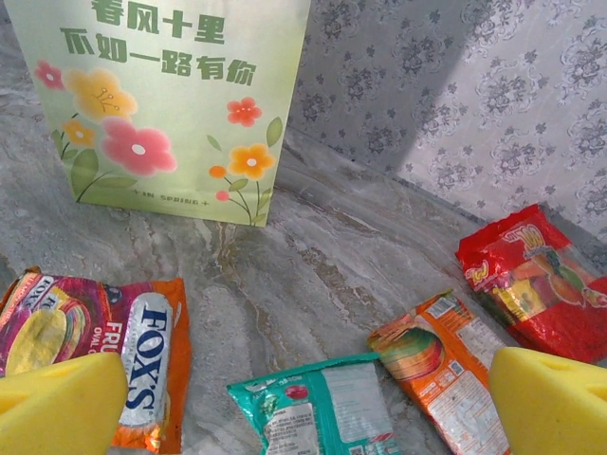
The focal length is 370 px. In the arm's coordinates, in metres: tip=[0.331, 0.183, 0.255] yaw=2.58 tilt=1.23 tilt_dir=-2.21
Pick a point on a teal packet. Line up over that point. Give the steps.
Teal packet: at (323, 408)
Where the gripper would land: below the image
Gap right in the image ~ 0.055 m
Gap up in the image ~ 0.057 m
Image right, in the arm's axes = (cos(yaw), sin(yaw)) = (cos(2.58), sin(2.58)) = (-0.846, 0.533)
Image up, in the arm's axes = (-sin(yaw), cos(yaw)) = (-0.533, -0.846)
Move = gap right * image right + gap up * image up = 0.055 * (-0.846, 0.533) + 0.057 * (-0.533, -0.846) = (-0.077, -0.019) m
New position = tip + move = (0.331, 0.183) + (-0.077, -0.019) = (0.254, 0.164) m
Distance to move = sqrt((-0.077)**2 + (-0.019)**2) = 0.079 m
Lined up before moving (within 0.02 m)? 0.079 >= 0.02, so no
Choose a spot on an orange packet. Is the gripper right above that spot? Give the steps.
Orange packet: at (437, 350)
Where the gripper would land: below the image
Gap right in the image ~ 0.172 m
Gap up in the image ~ 0.120 m
Image right, in the arm's axes = (cos(yaw), sin(yaw)) = (cos(2.58), sin(2.58)) = (-0.846, 0.533)
Image up, in the arm's axes = (-sin(yaw), cos(yaw)) = (-0.533, -0.846)
Move = gap right * image right + gap up * image up = 0.172 * (-0.846, 0.533) + 0.120 * (-0.533, -0.846) = (-0.209, -0.010) m
New position = tip + move = (0.331, 0.183) + (-0.209, -0.010) = (0.122, 0.173) m
Distance to move = sqrt((-0.209)**2 + (-0.010)**2) = 0.209 m
Lined up (within 0.02 m)? 0.209 >= 0.02, so no
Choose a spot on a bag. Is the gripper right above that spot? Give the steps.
Bag: at (165, 95)
Where the gripper would land: below the image
Gap right in the image ~ -0.098 m
Gap up in the image ~ 0.243 m
Image right, in the arm's axes = (cos(yaw), sin(yaw)) = (cos(2.58), sin(2.58)) = (-0.846, 0.533)
Image up, in the arm's axes = (-sin(yaw), cos(yaw)) = (-0.533, -0.846)
Move = gap right * image right + gap up * image up = -0.098 * (-0.846, 0.533) + 0.243 * (-0.533, -0.846) = (-0.047, -0.258) m
New position = tip + move = (0.331, 0.183) + (-0.047, -0.258) = (0.284, -0.075) m
Distance to move = sqrt((-0.047)**2 + (-0.258)**2) = 0.262 m
Lined up (within 0.02 m)? 0.262 >= 0.02, so no
